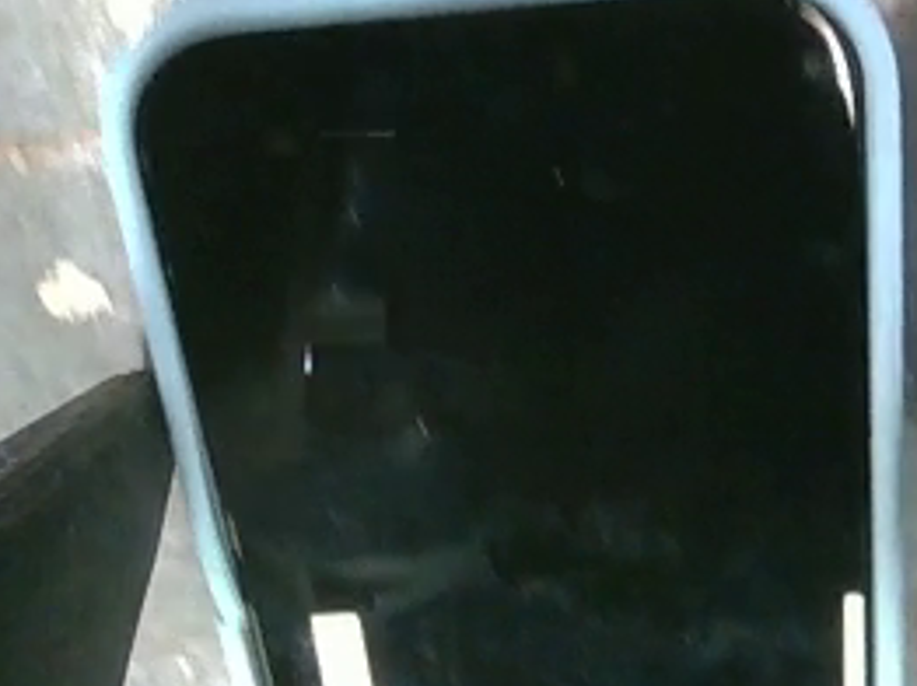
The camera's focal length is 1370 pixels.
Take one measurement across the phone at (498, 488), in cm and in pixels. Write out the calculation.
True size ≈ 7.9 cm
Edges: (187, 488), (897, 488)
Apparent size = 897 − 187 = 710 px
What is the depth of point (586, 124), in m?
0.134
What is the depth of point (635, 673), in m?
0.160
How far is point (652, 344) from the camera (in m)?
0.142
